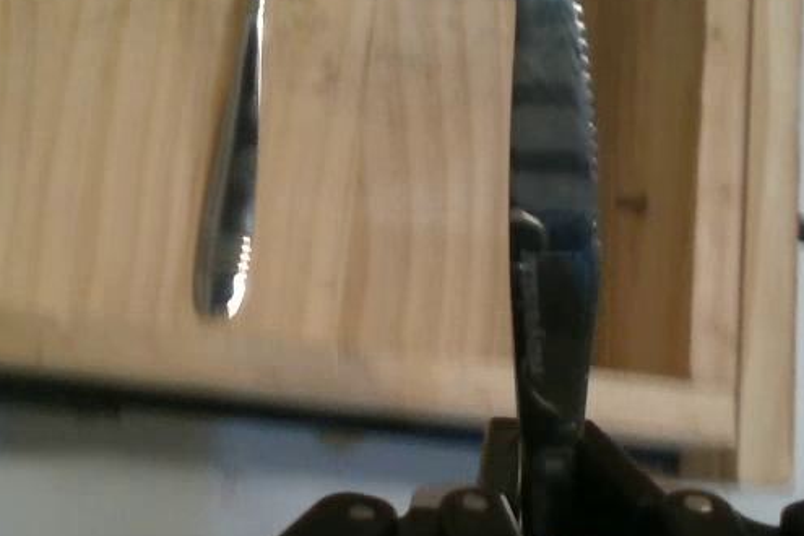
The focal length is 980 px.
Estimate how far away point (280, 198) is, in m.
0.379
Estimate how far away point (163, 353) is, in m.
0.275
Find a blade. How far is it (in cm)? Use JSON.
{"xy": [553, 192], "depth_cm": 16.4}
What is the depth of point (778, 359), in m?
0.290
